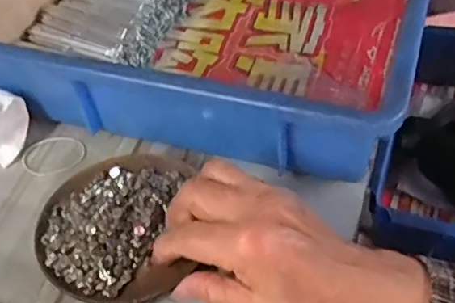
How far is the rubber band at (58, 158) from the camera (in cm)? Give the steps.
Opposite edges: (23, 165), (85, 145)
Actual span ≈ 5.1 cm
Span in the image = sqrt((85 - 23)^2 + (165 - 145)^2) = 65 px
Focal length ≈ 540 px
Depth = focal length * actual span / span in the image = 540 * 5.1 / 65 = 42.4 cm
